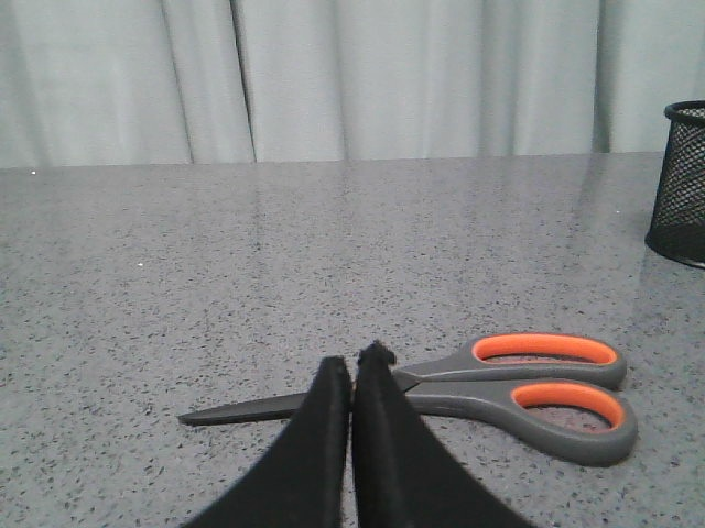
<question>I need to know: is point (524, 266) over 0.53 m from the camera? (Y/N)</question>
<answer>N</answer>
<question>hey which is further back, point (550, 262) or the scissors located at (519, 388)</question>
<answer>point (550, 262)</answer>
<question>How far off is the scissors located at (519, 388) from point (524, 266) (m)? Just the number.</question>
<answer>0.150</answer>
